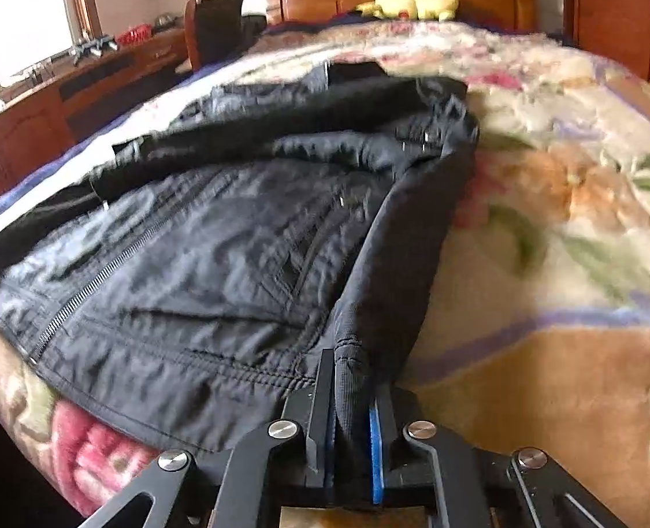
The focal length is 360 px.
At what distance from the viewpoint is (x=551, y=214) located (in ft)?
0.756

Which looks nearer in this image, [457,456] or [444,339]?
[457,456]

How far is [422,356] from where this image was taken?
0.512 feet

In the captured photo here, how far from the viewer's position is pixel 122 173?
1.154 ft

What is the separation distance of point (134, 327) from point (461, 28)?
162.3cm

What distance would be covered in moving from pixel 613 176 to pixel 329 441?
0.368 meters

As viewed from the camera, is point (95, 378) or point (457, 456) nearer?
point (457, 456)

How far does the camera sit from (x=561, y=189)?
26.0cm

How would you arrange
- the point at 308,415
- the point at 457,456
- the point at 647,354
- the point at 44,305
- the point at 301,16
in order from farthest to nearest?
the point at 301,16 > the point at 44,305 > the point at 647,354 > the point at 308,415 > the point at 457,456

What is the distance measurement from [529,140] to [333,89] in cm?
23.3

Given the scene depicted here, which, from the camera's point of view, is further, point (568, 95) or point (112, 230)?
point (568, 95)

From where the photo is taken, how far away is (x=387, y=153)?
0.296 meters

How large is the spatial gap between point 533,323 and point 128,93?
1.844 meters

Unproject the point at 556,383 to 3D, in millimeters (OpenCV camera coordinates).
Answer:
(98, 51, 128)

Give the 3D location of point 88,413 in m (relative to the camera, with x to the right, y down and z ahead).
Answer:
(-0.124, 0.075, 0.148)

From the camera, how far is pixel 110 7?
147.3 centimetres

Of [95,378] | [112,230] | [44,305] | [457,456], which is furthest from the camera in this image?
[112,230]

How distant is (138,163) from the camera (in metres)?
0.355

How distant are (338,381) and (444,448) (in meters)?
0.042

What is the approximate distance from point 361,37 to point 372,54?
1.308 feet

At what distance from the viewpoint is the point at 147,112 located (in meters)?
0.837

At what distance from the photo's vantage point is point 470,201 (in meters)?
0.256

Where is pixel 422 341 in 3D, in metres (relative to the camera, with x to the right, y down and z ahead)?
(0.045, 0.036, 0.163)
